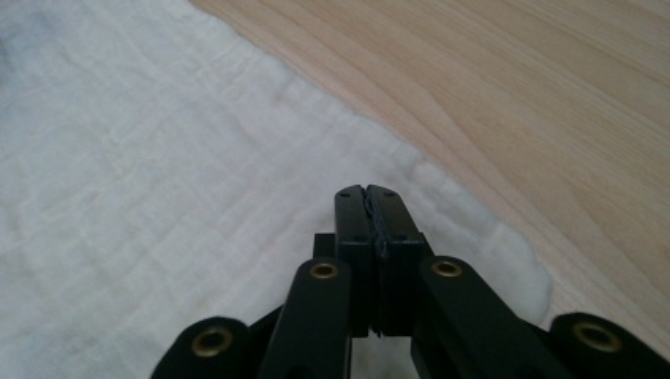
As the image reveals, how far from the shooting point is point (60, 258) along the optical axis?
114 millimetres

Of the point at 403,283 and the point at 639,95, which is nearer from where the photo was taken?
the point at 403,283

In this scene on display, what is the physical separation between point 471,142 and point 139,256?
124mm

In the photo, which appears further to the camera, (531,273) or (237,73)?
(237,73)

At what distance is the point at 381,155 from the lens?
0.418 ft

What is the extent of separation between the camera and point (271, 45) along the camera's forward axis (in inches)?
5.98

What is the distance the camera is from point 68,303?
108 millimetres

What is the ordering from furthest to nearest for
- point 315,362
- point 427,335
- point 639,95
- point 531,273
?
point 639,95 > point 531,273 > point 427,335 > point 315,362

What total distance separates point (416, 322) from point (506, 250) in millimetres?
55

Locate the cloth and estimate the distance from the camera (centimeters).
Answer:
(158,182), 12.5 centimeters

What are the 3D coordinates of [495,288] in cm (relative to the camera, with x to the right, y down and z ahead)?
(5.0, 3.1, 10.7)

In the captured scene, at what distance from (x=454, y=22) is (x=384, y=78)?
0.151ft

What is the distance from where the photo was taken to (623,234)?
0.113m

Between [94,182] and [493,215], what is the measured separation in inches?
5.64

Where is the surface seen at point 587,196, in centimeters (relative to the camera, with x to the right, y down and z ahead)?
(8.8, 0.3, 11.9)

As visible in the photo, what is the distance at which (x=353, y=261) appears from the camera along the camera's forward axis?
0.246 ft

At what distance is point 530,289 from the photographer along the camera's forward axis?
10.6 cm

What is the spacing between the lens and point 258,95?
0.460 ft
